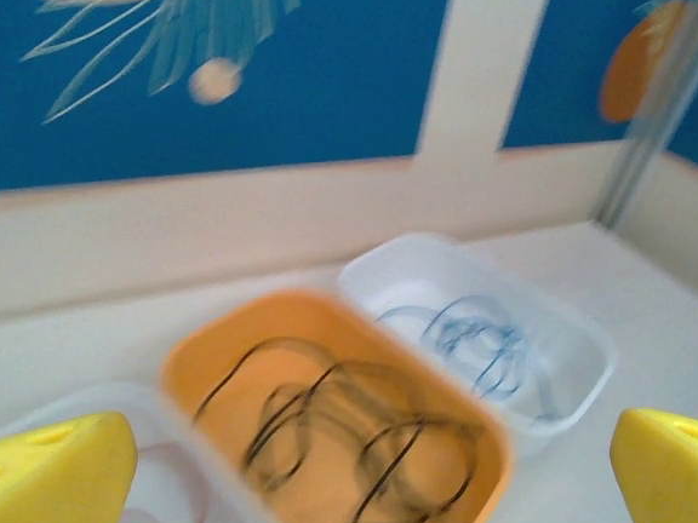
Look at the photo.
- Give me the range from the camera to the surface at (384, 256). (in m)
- Estimated at 0.513 m.
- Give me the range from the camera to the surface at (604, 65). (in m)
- Estimated at 0.596 m.
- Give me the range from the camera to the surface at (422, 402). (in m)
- Estimated at 0.387 m.
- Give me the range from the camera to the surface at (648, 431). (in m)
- Estimated at 0.081 m.
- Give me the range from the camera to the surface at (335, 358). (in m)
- Estimated at 0.443 m.
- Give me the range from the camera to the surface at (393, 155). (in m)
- Estimated at 0.538 m.
